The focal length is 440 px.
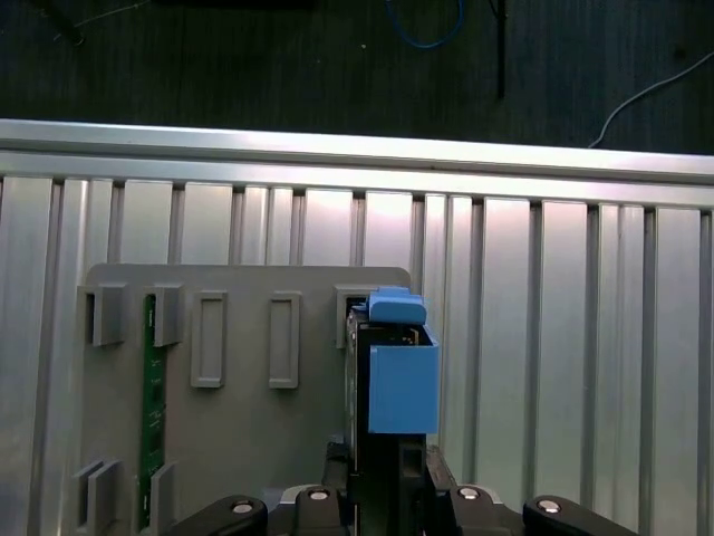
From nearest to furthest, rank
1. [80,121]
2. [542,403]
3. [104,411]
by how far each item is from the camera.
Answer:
[104,411] → [542,403] → [80,121]

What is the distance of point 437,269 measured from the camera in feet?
0.95

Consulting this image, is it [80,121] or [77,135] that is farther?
[80,121]

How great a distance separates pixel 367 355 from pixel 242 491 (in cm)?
19.4

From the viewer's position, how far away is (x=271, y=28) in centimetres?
112.6

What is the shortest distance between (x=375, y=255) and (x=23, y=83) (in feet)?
4.18

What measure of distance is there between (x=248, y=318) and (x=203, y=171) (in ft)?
0.33

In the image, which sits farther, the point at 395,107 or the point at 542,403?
the point at 395,107

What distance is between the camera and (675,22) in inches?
45.77

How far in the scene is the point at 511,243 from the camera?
0.29 m

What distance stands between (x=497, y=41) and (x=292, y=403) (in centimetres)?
110.7

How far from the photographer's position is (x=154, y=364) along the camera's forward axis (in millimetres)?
259

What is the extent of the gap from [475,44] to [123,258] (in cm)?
113.7

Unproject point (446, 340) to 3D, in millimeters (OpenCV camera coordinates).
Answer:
(58, 43, 287)

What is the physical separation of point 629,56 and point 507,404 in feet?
4.12

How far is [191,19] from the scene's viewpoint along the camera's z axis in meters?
1.12

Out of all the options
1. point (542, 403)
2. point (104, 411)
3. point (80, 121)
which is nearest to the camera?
point (104, 411)

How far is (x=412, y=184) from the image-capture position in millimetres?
289

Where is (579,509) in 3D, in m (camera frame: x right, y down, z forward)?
(0.051, 0.055, 0.101)

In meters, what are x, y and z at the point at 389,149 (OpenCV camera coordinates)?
(0.021, -0.081, 0.289)

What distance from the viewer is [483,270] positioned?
29.1 cm

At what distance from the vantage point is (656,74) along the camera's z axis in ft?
3.79

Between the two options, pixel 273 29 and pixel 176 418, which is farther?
pixel 273 29
